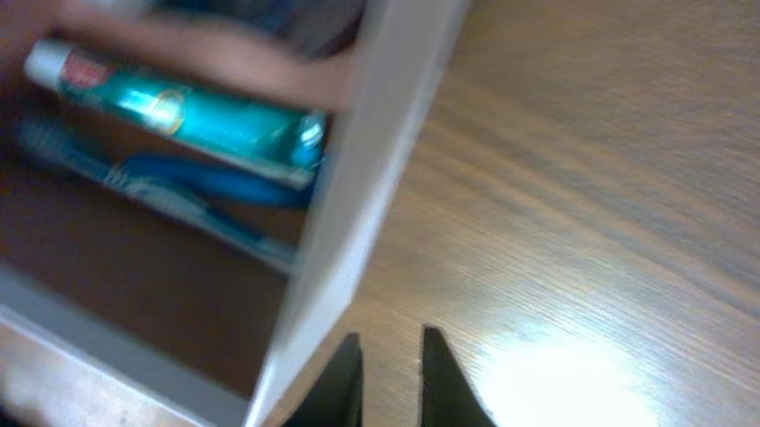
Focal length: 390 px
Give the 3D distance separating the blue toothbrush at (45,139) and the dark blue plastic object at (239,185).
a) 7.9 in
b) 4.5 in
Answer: b)
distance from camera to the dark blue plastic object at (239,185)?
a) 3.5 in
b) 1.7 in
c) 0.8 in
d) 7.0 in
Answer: d)
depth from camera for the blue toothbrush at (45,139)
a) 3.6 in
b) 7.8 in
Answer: b)
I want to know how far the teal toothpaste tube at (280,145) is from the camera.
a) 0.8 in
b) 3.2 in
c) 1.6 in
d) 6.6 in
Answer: d)
